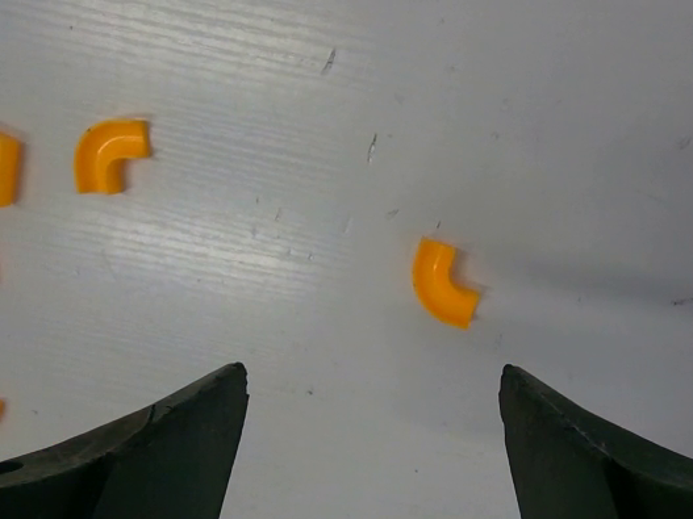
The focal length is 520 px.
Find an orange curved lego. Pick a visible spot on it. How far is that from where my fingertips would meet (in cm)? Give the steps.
Where the fingertips would meet: pixel (370, 376), depth ≈ 14.9 cm
Orange curved lego: pixel (453, 302), depth ≈ 22.4 cm
Ahead = object depth - fingertip depth = 22.4 - 14.9 = 7.5 cm
Right of the fingertips ≈ 3.3 cm
Down from the fingertips ≈ -2.3 cm
Total distance = √(ahead² + right² + down²) = √(7.5² + 3.3² + (-2.3)²) = 8.5 cm
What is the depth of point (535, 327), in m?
0.230
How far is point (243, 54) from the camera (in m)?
0.206
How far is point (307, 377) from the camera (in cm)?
25.5
